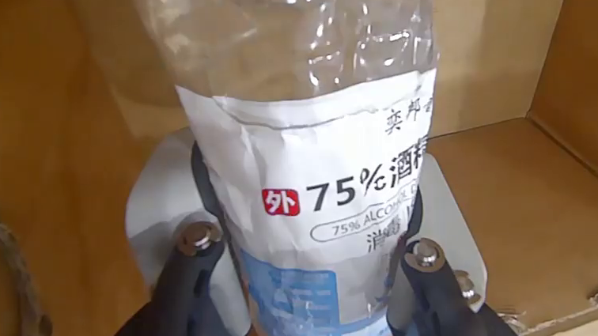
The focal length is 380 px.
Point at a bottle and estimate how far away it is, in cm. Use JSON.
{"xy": [308, 57], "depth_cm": 6.6}
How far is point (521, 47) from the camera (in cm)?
26.3
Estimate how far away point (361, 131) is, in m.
0.073
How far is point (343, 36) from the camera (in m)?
0.066
